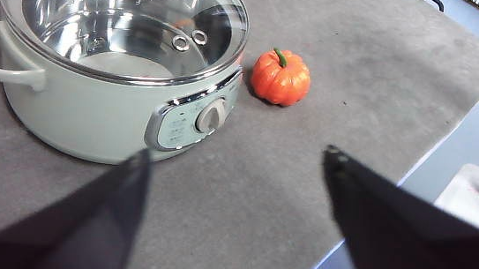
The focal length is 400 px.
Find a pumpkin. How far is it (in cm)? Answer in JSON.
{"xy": [280, 76], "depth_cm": 52.5}
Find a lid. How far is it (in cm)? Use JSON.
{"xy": [119, 8], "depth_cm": 48.4}
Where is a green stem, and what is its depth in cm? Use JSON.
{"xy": [281, 56], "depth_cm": 53.7}
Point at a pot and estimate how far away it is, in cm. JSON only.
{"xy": [121, 33], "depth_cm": 51.0}
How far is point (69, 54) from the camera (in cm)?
46.2
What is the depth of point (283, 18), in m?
0.729
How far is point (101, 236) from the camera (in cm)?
9.4
